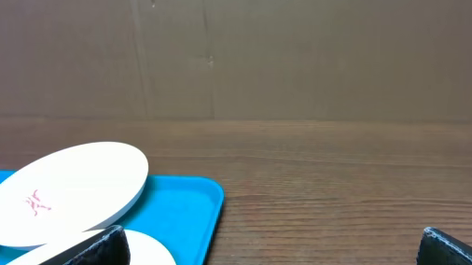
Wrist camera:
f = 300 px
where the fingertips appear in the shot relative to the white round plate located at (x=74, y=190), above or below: below
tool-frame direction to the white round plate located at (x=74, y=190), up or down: down
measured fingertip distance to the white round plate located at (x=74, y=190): 40.6 cm
